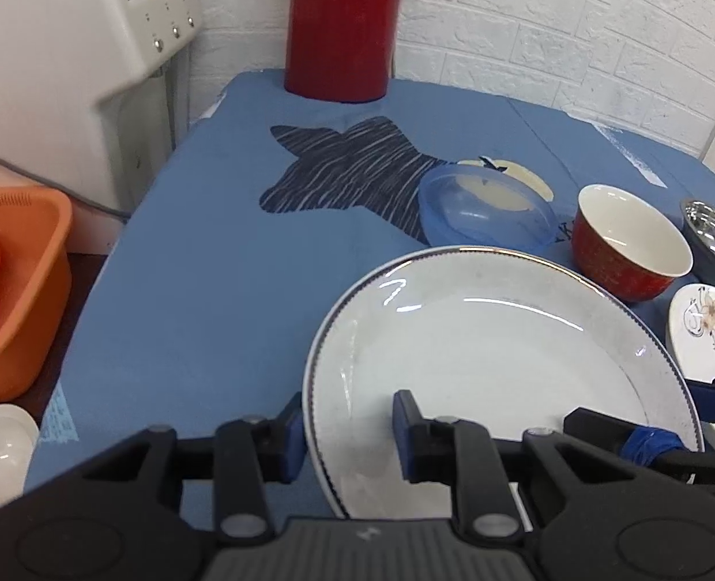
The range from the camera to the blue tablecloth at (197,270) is 0.274 meters.
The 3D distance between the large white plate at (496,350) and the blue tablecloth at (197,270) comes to 0.194 meters.
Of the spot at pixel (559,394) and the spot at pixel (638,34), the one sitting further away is the spot at pixel (638,34).
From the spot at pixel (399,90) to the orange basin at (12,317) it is 0.548 meters.
